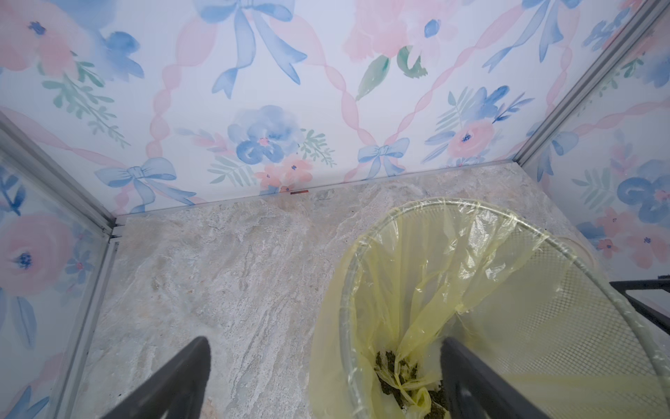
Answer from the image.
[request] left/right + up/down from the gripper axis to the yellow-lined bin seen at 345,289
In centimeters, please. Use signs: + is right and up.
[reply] [1.3, -6.0]
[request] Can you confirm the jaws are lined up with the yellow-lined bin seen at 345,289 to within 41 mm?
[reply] No.
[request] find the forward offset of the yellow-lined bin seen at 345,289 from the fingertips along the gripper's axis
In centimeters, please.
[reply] 9.2
